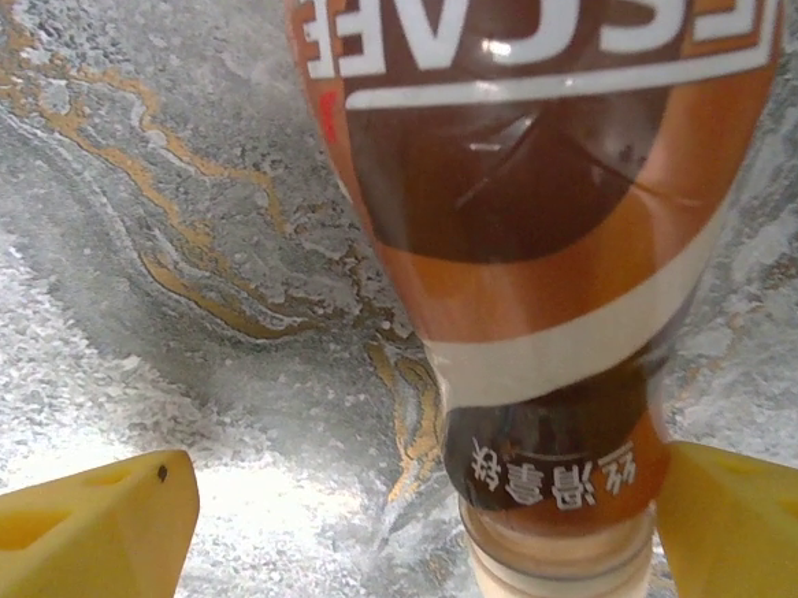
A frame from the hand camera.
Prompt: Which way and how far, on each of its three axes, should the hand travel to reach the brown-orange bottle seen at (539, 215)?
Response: 1.1 cm to the right, 5.5 cm up and 2.1 cm back

